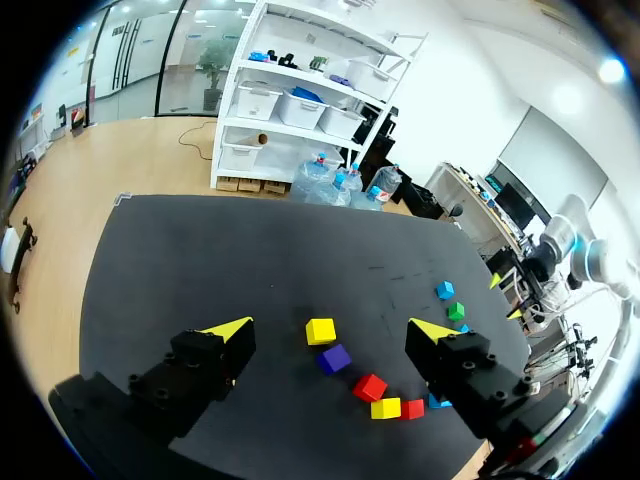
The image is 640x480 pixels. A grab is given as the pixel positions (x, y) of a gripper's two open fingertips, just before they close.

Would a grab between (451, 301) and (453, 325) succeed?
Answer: Yes

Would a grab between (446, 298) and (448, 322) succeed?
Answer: No

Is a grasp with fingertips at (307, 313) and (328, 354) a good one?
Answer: No

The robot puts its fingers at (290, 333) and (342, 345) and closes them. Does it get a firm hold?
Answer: No

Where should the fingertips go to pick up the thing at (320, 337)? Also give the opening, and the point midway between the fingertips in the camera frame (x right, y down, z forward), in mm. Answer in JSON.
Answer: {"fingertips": [[292, 329], [341, 336]], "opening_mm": 74, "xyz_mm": [-17, 125, 276]}

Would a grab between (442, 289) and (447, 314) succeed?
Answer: No

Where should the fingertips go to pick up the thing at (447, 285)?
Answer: [[436, 282], [449, 302]]

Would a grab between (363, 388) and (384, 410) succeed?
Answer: No

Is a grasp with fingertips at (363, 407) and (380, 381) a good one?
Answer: Yes

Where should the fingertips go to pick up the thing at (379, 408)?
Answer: [[356, 377], [390, 419]]

